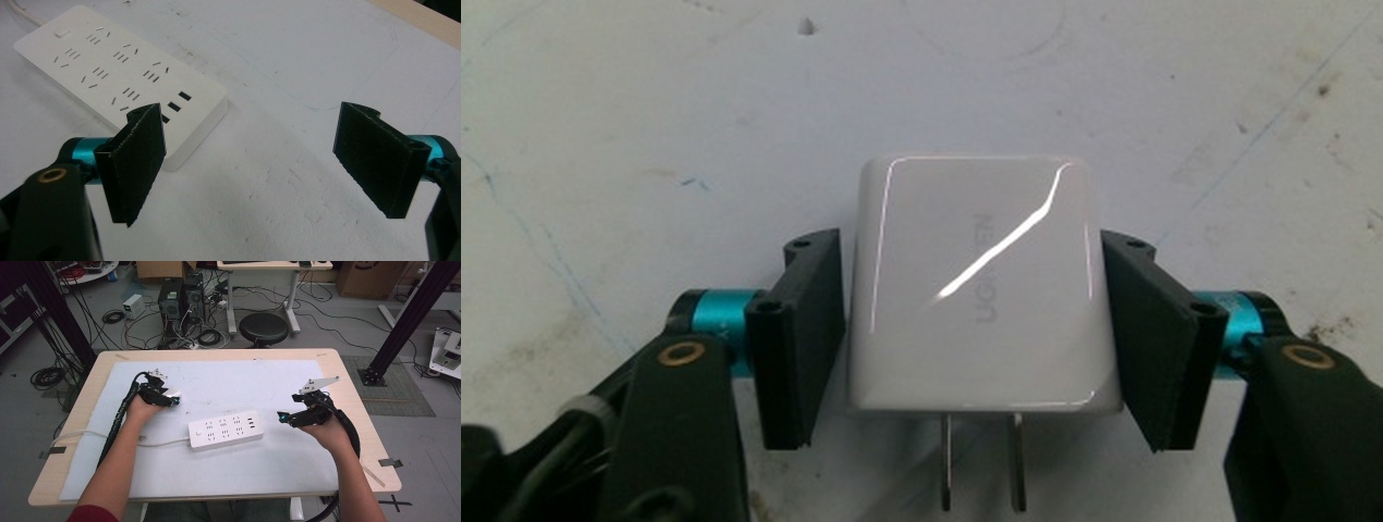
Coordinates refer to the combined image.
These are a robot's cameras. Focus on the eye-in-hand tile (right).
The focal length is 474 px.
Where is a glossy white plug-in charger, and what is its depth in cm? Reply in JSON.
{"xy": [984, 294], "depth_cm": 7.7}
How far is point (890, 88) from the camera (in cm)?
13.0
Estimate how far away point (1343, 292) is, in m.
0.11
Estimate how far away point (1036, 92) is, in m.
0.13
